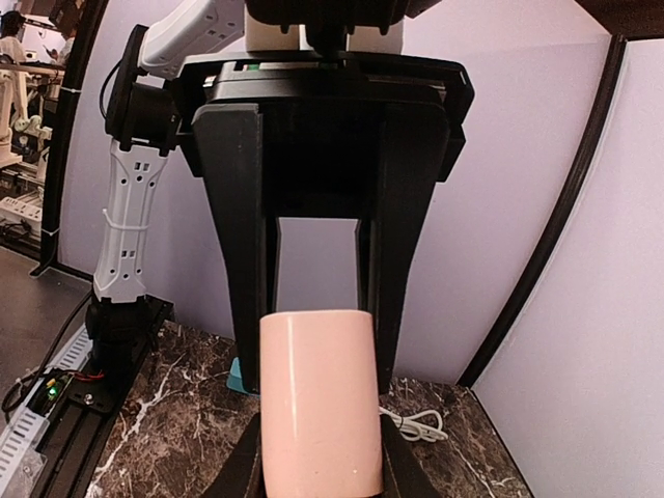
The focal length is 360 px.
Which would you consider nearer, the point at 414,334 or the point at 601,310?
the point at 601,310

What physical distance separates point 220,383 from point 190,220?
0.294m

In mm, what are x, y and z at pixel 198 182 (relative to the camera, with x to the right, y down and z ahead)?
(-218, -120, 597)

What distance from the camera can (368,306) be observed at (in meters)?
0.098

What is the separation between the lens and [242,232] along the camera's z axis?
0.293ft

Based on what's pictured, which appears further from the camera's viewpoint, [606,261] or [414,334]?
[414,334]

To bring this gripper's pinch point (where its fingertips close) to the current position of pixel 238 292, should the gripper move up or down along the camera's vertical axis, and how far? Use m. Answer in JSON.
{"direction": "up", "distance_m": 0.041}

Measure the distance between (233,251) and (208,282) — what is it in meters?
0.619

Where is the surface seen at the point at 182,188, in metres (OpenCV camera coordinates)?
(-0.251, -0.111, 0.598)

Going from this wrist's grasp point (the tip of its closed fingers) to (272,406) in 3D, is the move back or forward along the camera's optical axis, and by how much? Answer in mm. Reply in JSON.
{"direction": "back", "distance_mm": 23}

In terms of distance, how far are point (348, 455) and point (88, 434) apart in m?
0.452

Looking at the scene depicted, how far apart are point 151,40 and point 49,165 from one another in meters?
0.419

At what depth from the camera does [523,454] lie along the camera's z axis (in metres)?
0.568

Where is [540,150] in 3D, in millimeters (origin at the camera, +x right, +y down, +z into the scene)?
(458, -208, 632)

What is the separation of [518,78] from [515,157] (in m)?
0.162

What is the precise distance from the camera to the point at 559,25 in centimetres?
52.7

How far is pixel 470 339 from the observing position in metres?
0.790

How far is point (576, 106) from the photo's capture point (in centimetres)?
60.0

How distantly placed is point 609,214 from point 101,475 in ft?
3.080

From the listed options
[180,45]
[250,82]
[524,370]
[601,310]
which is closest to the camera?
[250,82]

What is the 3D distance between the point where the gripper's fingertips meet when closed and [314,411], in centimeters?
3.3

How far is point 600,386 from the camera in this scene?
469mm

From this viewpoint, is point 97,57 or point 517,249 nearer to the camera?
point 97,57

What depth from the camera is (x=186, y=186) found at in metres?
0.598

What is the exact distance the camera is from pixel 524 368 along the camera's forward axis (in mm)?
669

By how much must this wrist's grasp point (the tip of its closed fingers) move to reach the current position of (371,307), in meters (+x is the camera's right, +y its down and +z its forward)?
(0.013, -0.036, 0.001)

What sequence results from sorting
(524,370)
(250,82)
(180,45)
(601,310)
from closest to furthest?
(250,82)
(180,45)
(601,310)
(524,370)
